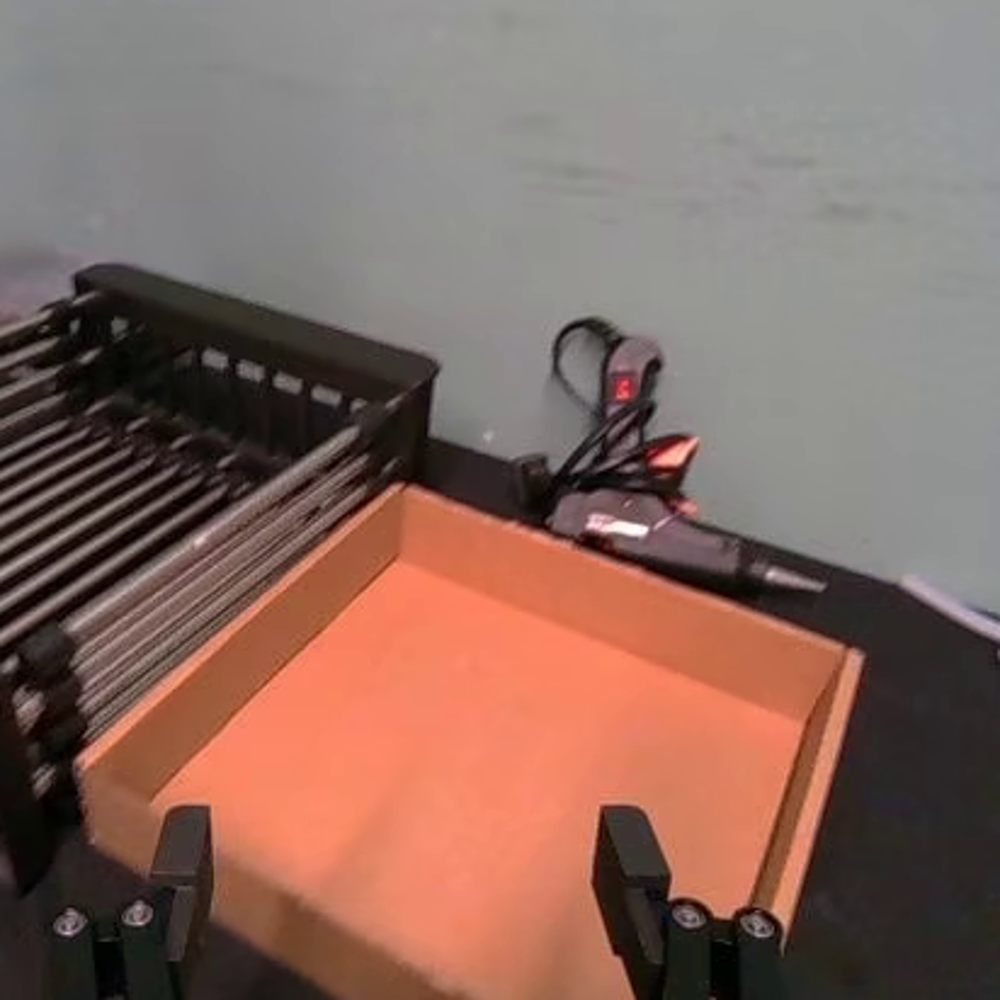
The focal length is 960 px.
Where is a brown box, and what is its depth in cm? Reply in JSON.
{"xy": [406, 739], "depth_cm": 35.9}
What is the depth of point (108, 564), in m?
0.415
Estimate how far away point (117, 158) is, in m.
0.594
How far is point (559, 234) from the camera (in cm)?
45.7
